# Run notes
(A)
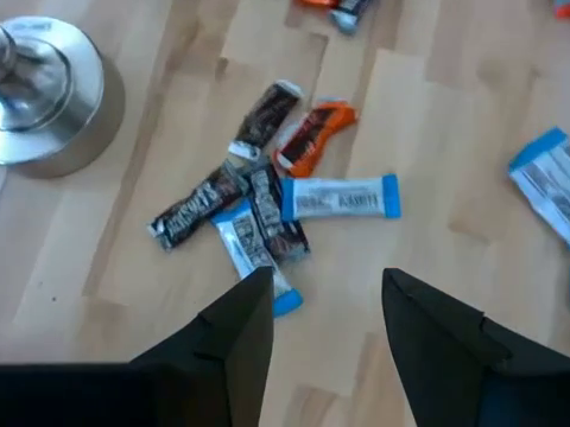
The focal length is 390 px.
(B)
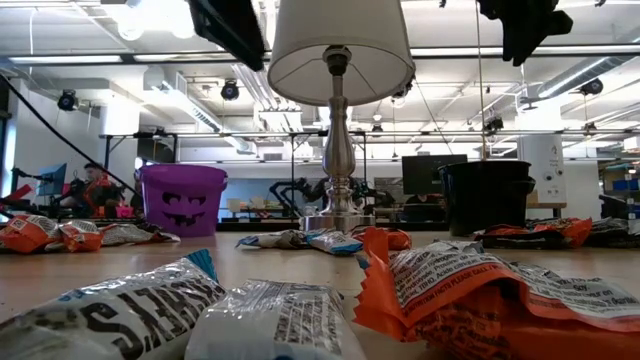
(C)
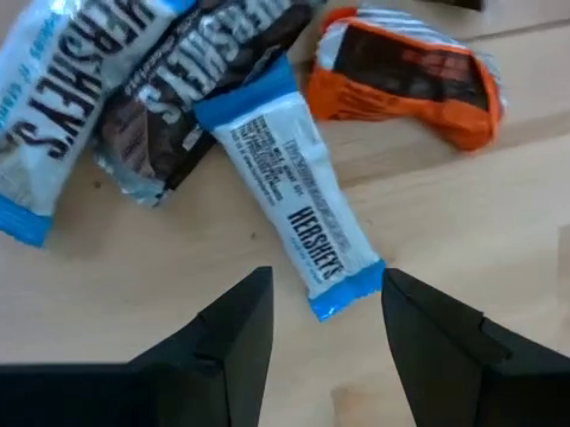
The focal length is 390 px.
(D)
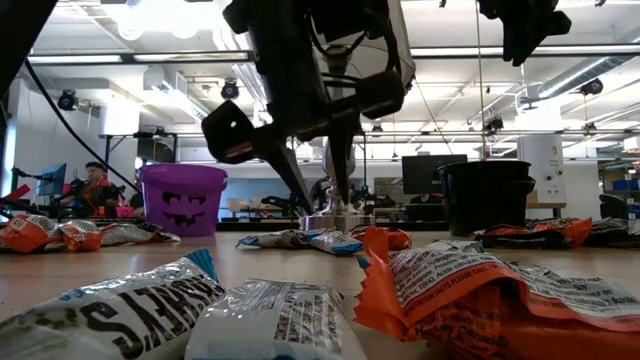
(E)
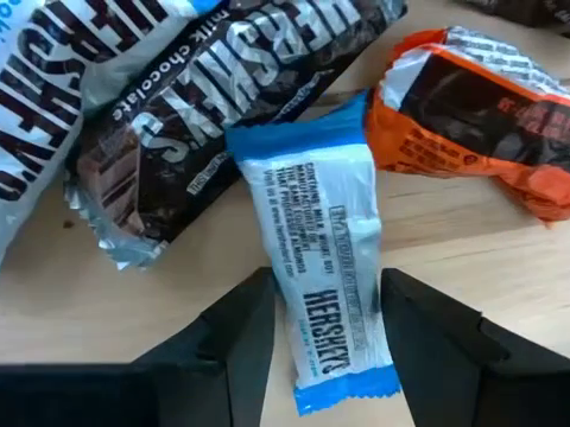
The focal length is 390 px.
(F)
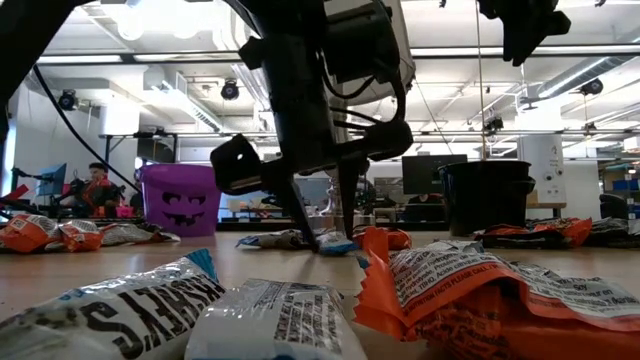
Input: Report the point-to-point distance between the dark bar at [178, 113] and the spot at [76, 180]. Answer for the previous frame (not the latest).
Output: ~1.1in
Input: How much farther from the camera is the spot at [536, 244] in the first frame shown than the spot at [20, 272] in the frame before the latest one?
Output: 7.9in
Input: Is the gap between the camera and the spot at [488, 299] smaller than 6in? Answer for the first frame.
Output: No
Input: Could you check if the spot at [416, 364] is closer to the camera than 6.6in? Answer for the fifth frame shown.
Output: Yes
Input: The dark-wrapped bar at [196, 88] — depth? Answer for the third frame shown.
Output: ~4.4in
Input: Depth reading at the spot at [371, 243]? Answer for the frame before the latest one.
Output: ~3.6in
